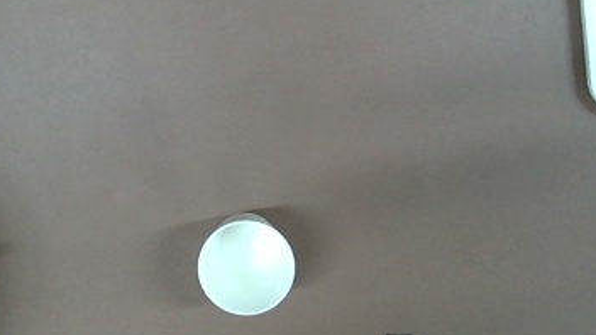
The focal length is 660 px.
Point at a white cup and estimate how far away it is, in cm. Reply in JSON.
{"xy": [246, 259], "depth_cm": 54.0}
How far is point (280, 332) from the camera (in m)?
0.610
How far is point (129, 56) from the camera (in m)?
0.595
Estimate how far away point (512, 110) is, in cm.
59.5
